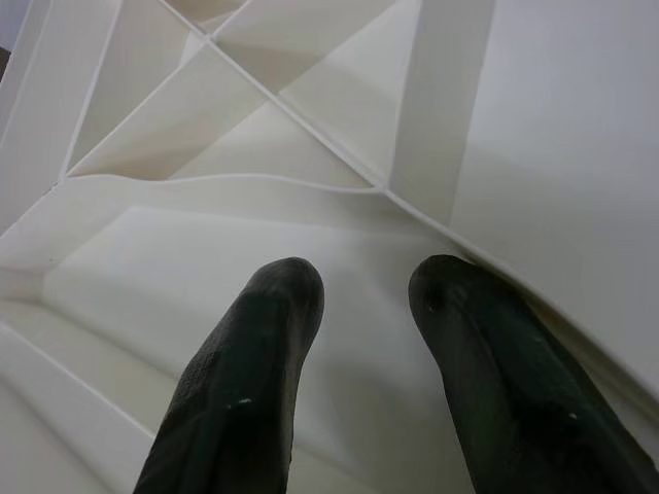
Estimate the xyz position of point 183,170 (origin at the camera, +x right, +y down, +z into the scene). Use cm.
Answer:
(-6.4, -3.2, 18.2)

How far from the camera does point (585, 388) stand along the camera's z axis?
0.06m

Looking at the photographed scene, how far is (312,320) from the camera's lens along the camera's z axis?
8.8 centimetres

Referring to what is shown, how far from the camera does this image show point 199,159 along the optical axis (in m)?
0.18

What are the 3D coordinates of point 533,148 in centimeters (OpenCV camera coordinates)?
(5.0, -2.4, 10.5)

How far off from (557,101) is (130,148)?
157mm

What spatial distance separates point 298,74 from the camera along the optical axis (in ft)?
0.54

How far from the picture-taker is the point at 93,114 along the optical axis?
0.19m

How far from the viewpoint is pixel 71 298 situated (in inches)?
8.36

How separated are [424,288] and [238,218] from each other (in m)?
0.10

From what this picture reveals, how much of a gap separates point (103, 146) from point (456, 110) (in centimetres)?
14.3

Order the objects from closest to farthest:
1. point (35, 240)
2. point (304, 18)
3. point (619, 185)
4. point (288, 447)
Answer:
point (288, 447) → point (619, 185) → point (304, 18) → point (35, 240)

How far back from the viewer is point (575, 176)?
97mm

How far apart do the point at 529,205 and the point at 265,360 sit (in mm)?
73

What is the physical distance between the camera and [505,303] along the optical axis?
2.82 inches

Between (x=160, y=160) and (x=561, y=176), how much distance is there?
0.15m

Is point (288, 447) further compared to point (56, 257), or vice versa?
point (56, 257)

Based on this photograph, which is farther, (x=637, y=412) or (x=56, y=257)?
(x=56, y=257)

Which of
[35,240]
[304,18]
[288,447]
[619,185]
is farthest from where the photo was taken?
[35,240]

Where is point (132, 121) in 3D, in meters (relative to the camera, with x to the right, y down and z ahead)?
(-0.081, -0.050, 0.172)

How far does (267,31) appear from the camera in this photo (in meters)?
0.15

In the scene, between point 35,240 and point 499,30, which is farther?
point 35,240

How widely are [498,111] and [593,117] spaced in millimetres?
22
